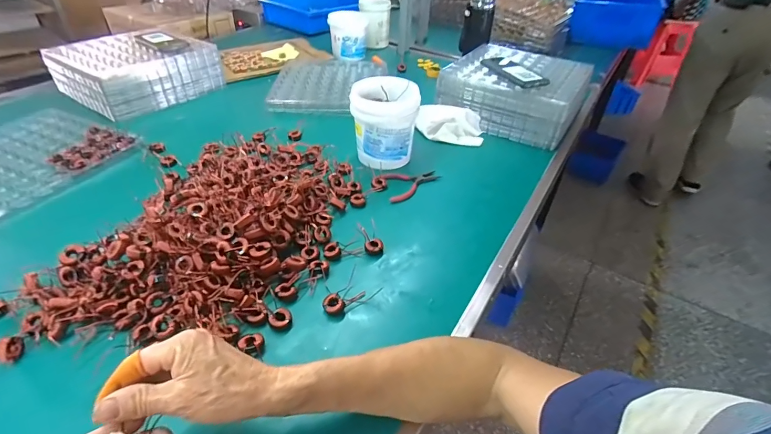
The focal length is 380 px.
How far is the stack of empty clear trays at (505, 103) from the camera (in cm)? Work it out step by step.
Edge pixels: (439, 73), (580, 108)
Actual size parallel to the image plane ≈ 34.8 cm
Size in pixels = √((580 − 439)² + (108 − 73)²) = 145 px
Depth = focal length × actual size ÷ size in pixels = 380 × 34.8 ÷ 145 = 91.2 cm
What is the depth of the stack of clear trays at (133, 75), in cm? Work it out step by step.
Edge pixels: (57, 88), (220, 55)
Actual size parallel to the image plane ≈ 41.3 cm
Size in pixels = √((220 − 57)² + (88 − 55)²) = 166 px
Depth = focal length × actual size ÷ size in pixels = 380 × 41.3 ÷ 166 = 94.5 cm
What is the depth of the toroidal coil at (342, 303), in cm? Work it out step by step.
Edge pixels: (330, 317), (381, 287)
Actual size parallel to the image plane ≈ 7.7 cm
Size in pixels = √((381 − 330)² + (317 − 287)²) = 59 px
Depth = focal length × actual size ÷ size in pixels = 380 × 7.7 ÷ 59 = 49.6 cm
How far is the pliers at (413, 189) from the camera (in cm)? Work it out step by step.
Edge pixels: (380, 175), (439, 177)
Actual size parallel to the image plane ≈ 10.8 cm
Size in pixels = √((439 − 380)² + (177 − 175)²) = 59 px
Depth = focal length × actual size ÷ size in pixels = 380 × 10.8 ÷ 59 = 69.6 cm
